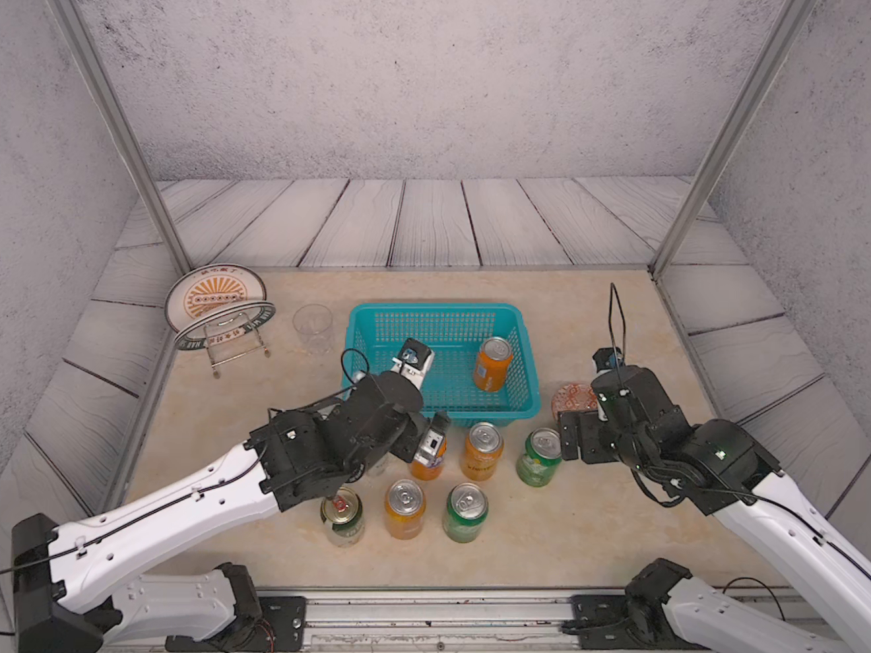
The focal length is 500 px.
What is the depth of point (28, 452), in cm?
73.5
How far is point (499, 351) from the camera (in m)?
0.936
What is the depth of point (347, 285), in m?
1.214
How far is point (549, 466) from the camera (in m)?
0.816
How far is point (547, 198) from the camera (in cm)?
111.8
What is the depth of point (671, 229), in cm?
117.1
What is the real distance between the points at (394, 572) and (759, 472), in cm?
54.8
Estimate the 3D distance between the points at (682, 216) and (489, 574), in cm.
87.3
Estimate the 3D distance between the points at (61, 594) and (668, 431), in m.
0.574
